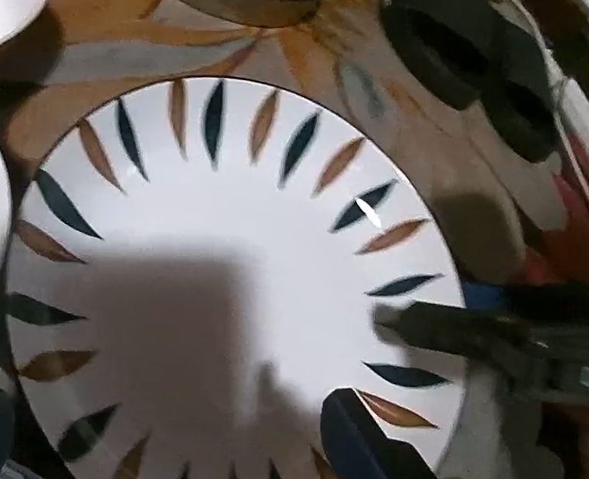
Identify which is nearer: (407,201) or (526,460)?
(407,201)

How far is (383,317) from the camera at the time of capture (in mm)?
225

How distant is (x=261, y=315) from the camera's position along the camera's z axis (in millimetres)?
199

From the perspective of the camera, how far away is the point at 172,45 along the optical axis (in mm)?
245

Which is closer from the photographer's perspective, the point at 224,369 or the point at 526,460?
the point at 224,369

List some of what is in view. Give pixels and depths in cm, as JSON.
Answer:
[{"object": "leaf-patterned plate", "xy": [236, 326], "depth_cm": 19.2}]

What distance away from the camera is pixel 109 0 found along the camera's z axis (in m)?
0.239

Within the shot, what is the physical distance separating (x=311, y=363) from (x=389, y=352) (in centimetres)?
4.1

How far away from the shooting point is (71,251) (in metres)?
0.160

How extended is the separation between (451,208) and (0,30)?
10.82 inches

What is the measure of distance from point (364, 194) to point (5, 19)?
0.186 meters

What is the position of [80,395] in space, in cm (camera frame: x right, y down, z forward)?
(-6.8, 5.2, 14.0)

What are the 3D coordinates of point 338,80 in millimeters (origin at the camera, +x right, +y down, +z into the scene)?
(32, -102, 302)

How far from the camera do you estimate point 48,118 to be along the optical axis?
7.49 inches

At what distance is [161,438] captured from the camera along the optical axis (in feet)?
0.507

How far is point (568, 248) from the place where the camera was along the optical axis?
389mm

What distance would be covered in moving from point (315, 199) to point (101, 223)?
0.104 metres

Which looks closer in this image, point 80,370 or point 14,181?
point 80,370
